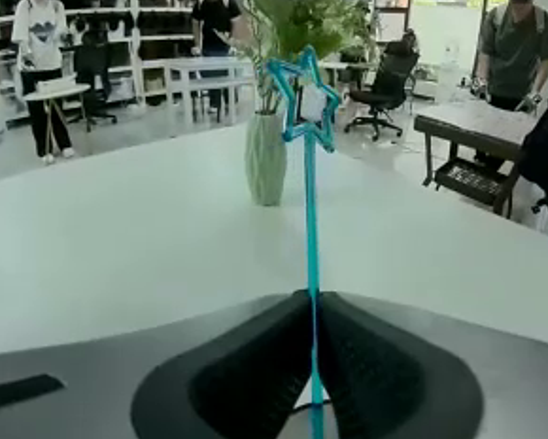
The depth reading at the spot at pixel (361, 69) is 3567 mm.
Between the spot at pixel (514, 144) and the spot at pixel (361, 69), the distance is 3187 mm.
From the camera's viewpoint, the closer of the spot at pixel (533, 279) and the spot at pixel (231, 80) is the spot at pixel (533, 279).
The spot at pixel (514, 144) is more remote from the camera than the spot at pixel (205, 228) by 602 mm.
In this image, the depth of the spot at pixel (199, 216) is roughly 390 mm.
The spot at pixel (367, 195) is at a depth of 434 mm.
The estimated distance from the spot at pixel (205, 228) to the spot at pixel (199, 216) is 27 mm.
